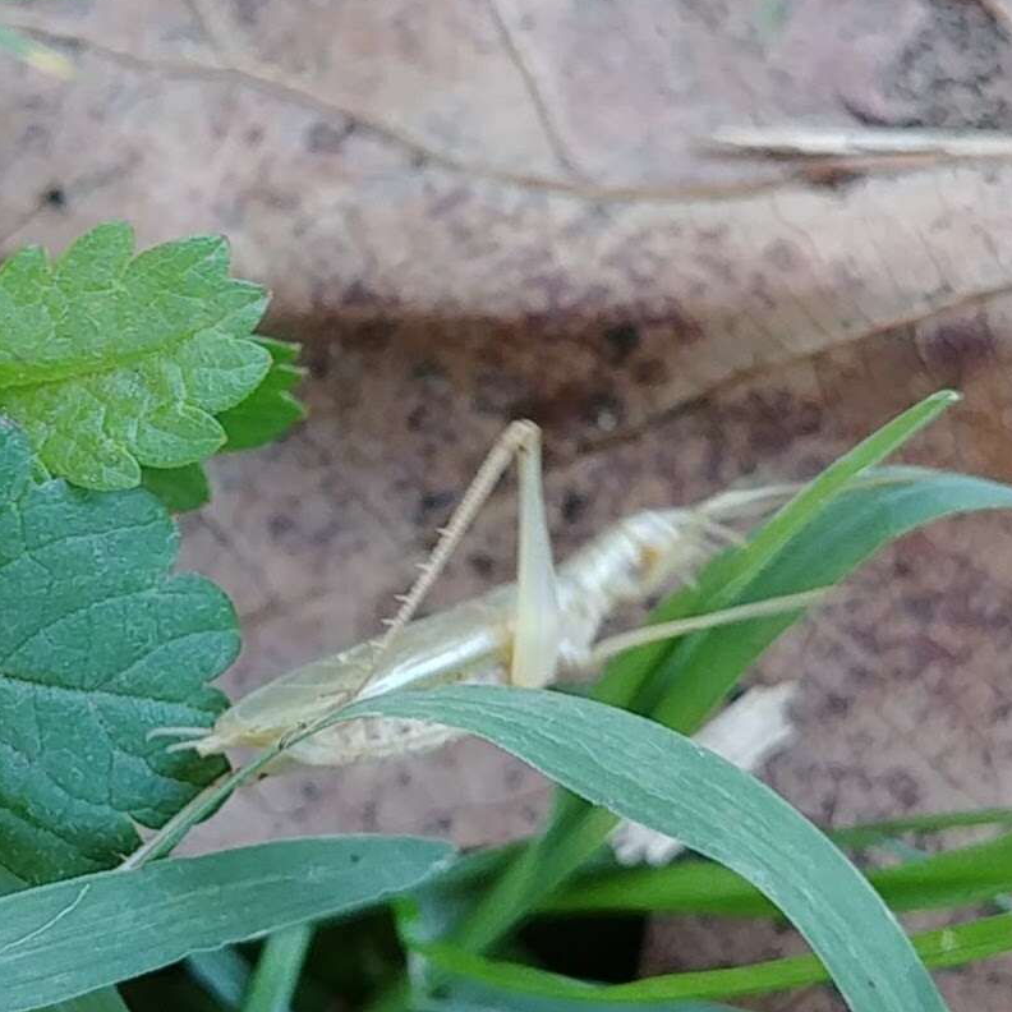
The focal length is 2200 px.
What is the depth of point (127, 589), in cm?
5.8
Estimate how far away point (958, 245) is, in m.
0.070
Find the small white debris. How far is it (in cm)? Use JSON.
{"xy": [726, 740], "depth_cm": 7.1}
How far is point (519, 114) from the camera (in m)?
0.072
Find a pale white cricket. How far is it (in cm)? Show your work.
Position in the image: (497, 621)
Endpoints: (193, 748), (789, 488)
Size in the image = sqrt((789 - 193)^2 + (748 - 488)^2) = 650 px
Physical size ≈ 2.1 cm
Depth = focal length * physical size / size in the image = 2200 * 2.1 / 650 = 7.1 cm
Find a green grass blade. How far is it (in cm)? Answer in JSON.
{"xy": [992, 854], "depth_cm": 6.4}
